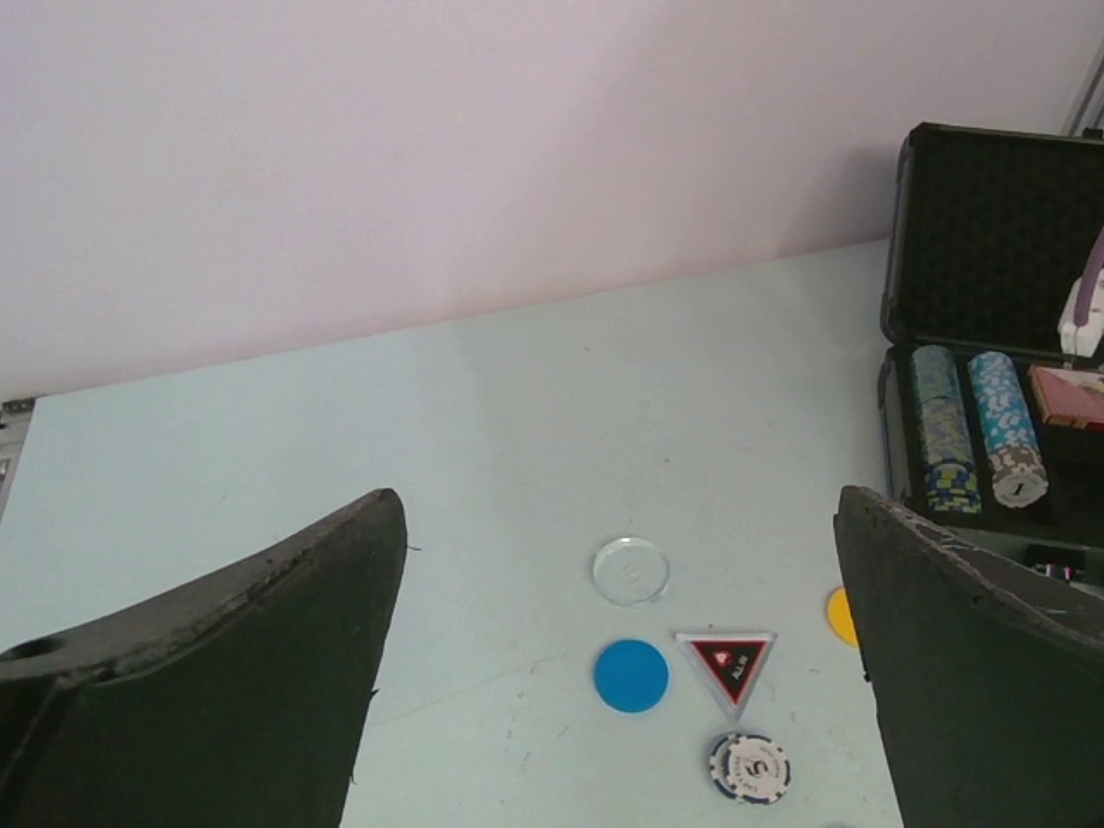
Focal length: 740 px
will need to grip the blue disc, how wide is it
Report lengths in centimeters. Tell me briefly. Roughly 5.0cm.
Can you tell how far the blue disc is from the camera, in centimeters? Tell me briefly. Roughly 50.2cm.
How far is the case lid near <1006, 194> from the blue disc near <630, 671>, in centimeters? Tell me briefly. I get 53.9cm.
What's the depth to the case lid, in centimeters? Tell me briefly. Its depth is about 67.3cm.
